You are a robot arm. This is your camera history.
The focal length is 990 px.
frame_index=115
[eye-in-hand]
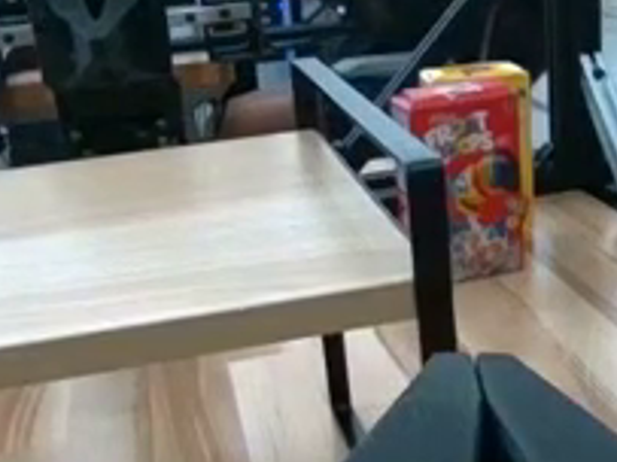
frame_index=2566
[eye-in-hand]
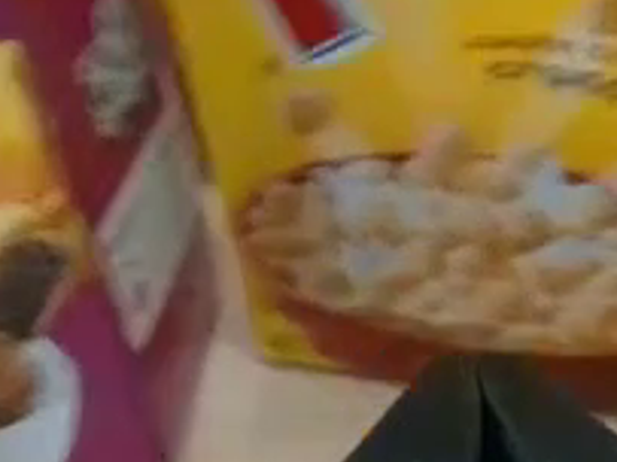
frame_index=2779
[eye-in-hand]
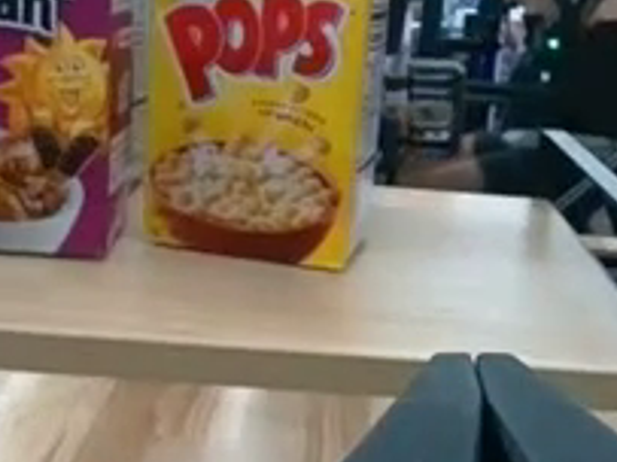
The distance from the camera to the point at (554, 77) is 1.914 m.
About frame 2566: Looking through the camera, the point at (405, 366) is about 0.139 m away.
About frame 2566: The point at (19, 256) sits 0.114 m from the camera.
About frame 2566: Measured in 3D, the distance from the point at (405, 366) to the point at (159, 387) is 0.034 m.
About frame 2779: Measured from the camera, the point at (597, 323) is 0.304 m away.
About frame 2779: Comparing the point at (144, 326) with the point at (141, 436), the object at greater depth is the point at (141, 436).
